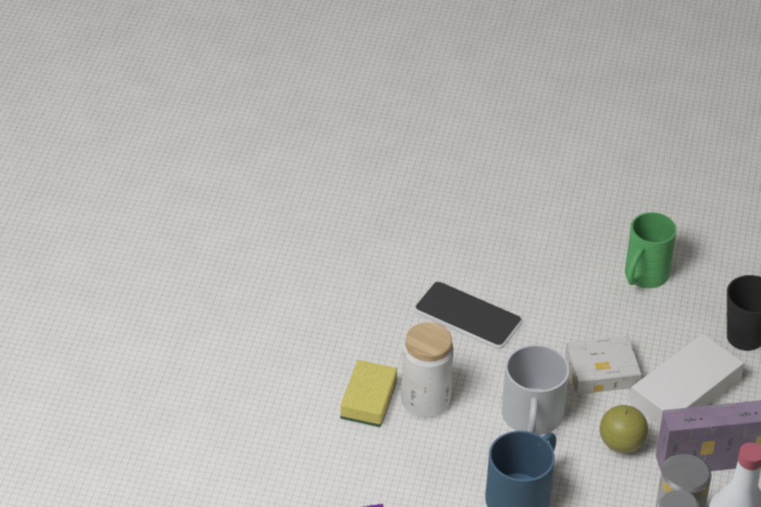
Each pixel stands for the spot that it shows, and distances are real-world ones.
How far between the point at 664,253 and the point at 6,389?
97.7cm

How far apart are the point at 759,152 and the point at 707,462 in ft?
2.234

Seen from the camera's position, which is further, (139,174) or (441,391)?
(139,174)

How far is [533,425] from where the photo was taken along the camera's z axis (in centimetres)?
308.9

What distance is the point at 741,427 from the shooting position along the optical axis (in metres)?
3.058

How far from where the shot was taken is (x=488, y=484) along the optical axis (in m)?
3.032

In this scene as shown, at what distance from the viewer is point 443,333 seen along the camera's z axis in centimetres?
311.2

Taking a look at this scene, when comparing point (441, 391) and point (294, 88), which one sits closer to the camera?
point (441, 391)

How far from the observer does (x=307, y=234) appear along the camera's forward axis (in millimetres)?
3434

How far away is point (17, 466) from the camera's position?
3095 millimetres

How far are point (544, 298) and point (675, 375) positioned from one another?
0.256 m

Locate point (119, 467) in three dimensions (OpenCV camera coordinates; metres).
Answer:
(-0.359, 0.295, 3.098)

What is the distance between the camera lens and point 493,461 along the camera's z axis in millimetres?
3052

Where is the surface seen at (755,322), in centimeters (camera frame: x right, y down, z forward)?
(53.7, 9.9, 322.6)

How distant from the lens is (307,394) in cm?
320.1

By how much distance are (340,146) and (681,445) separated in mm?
819

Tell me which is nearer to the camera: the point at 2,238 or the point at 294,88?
the point at 2,238
